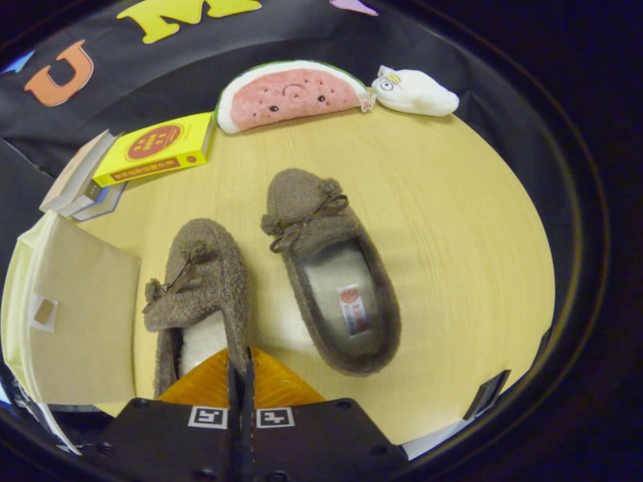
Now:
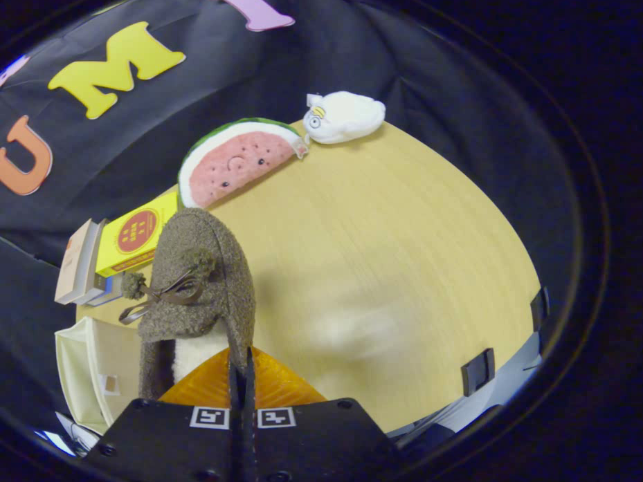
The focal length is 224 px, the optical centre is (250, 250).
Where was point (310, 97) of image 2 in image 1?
[383, 68]
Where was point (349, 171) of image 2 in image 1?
[413, 137]
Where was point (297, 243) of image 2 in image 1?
[345, 184]
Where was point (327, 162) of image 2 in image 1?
[391, 125]
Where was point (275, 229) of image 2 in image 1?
[321, 165]
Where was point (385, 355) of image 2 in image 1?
[421, 351]
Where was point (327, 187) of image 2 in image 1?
[388, 143]
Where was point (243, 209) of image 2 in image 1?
[286, 140]
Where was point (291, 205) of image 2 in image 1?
[344, 147]
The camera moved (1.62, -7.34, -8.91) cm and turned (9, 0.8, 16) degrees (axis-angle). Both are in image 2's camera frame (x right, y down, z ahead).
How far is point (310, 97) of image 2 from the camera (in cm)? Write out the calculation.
In image 1: (383, 68)
Lens distortion: too large to triangulate
Depth ≈ 41.1 cm
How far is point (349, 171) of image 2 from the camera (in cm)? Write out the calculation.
In image 1: (413, 137)
Lens distortion: too large to triangulate
Depth ≈ 38.9 cm
